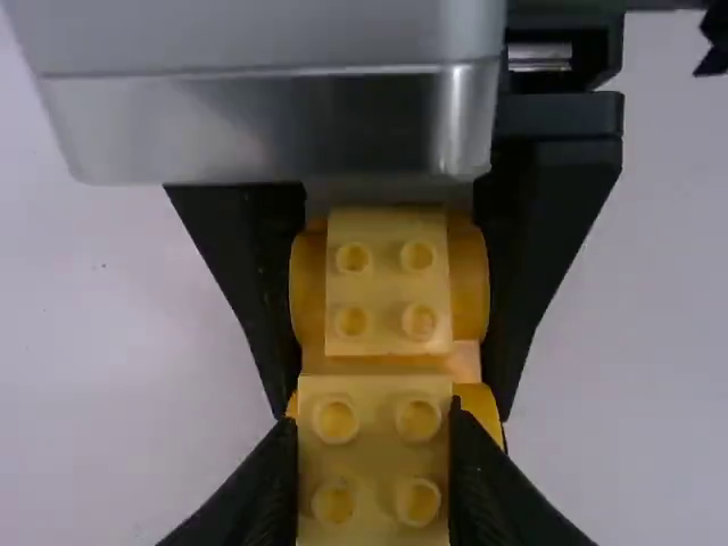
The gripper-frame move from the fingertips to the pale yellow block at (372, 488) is 0.001 meters left, 0.003 meters down and 0.010 meters back.
